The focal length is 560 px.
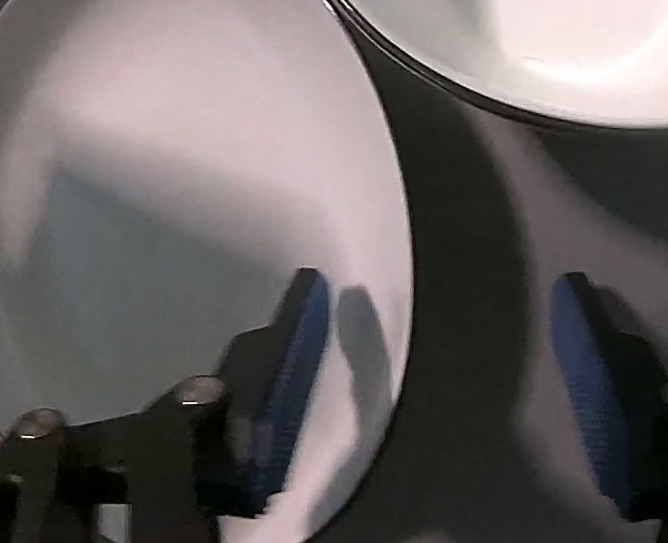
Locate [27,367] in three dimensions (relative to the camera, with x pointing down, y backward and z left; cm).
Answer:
(4.1, -18.7, 11.4)

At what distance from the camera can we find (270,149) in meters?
0.145

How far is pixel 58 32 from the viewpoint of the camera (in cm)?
15.5

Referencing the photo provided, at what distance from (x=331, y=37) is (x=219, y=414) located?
77 millimetres

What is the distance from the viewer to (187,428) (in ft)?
0.264

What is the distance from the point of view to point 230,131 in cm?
15.0

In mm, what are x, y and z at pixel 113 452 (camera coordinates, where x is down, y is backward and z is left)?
(29, -79, 34)

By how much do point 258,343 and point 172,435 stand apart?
0.084ft

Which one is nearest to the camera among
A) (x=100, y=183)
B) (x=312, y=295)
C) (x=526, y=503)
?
(x=312, y=295)

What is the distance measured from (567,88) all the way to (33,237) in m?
0.179

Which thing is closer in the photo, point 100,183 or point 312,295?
point 312,295

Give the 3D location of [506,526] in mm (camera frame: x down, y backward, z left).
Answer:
(74, -143, -44)

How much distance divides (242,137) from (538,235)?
0.081m

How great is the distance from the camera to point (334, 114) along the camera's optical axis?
124 millimetres

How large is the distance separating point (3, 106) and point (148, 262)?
0.250ft

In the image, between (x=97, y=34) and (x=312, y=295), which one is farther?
(x=97, y=34)

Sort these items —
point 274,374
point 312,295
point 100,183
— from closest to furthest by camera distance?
point 274,374 → point 312,295 → point 100,183

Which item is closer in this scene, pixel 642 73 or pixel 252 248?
pixel 642 73

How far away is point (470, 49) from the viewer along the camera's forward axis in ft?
0.383

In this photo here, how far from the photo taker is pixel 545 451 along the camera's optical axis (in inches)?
5.37

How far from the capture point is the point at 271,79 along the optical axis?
137mm

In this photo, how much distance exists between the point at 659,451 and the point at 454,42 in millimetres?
93

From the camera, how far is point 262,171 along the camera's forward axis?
0.148 m
